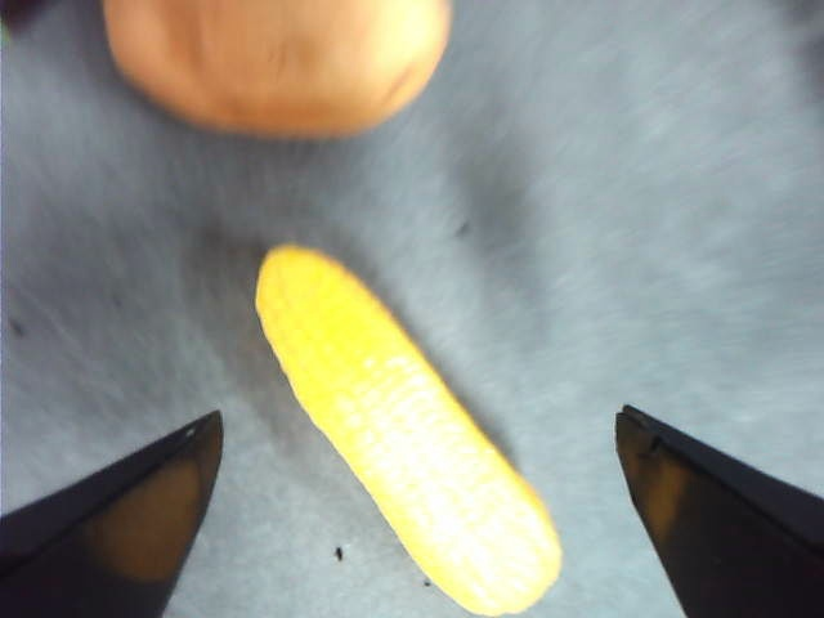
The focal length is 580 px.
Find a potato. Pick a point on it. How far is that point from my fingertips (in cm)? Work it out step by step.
Where the fingertips would meet: at (421, 428), depth ≈ 13.3 cm
Potato: at (276, 58), depth ≈ 15.4 cm
Forward = object depth - fingertip depth = 15.4 - 13.3 = 2.1 cm
Right of the fingertips ≈ -3.8 cm
Down from the fingertips ≈ -9.3 cm
Distance = √(forward² + right² + down²) = √(2.1² + (-3.8)² + (-9.3)²) = 10.3 cm
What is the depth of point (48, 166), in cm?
18.5
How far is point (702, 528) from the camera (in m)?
0.101
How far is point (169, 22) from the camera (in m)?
0.151
